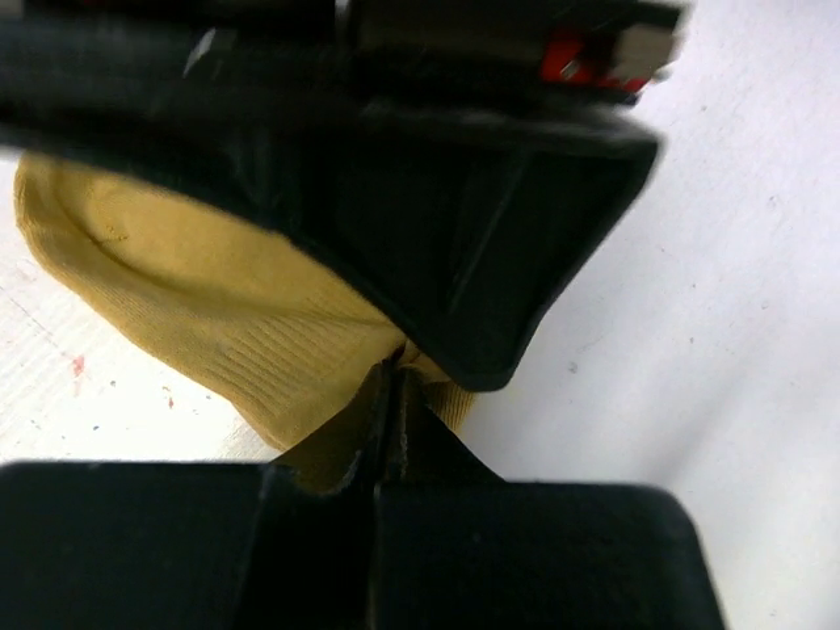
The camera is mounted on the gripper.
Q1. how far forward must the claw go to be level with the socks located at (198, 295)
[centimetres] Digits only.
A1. 1.9

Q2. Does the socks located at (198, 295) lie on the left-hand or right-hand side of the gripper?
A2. left

